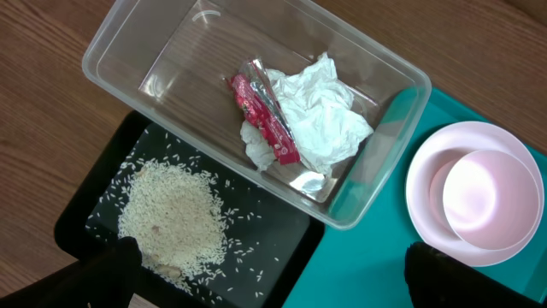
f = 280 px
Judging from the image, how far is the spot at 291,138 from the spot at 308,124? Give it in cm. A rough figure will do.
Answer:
4 cm
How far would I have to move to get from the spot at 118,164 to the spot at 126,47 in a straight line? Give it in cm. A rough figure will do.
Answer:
14 cm
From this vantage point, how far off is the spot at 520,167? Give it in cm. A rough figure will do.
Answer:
34 cm
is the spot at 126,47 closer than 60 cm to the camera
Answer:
Yes
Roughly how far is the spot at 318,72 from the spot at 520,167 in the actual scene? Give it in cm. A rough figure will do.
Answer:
28 cm
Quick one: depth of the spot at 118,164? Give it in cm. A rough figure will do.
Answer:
35 cm
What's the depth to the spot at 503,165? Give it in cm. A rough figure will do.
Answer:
35 cm
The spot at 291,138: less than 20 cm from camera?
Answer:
No
